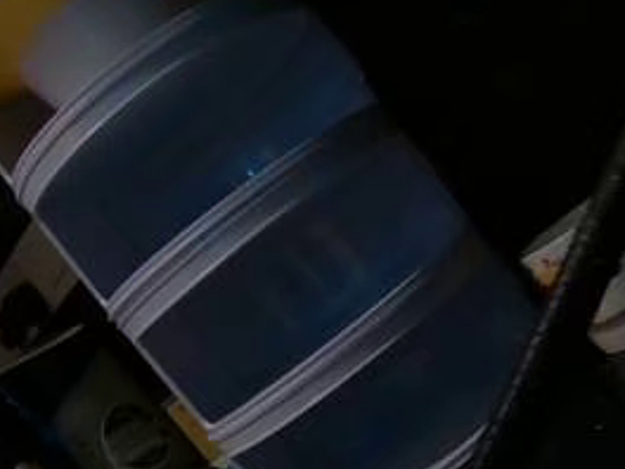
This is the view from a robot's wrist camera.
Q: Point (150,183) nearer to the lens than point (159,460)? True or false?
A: True
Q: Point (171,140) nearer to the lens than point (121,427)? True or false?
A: True
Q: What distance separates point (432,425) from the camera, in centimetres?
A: 57.6 centimetres
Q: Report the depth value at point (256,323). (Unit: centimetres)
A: 59.5 centimetres
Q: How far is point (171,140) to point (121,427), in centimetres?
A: 35.0 centimetres
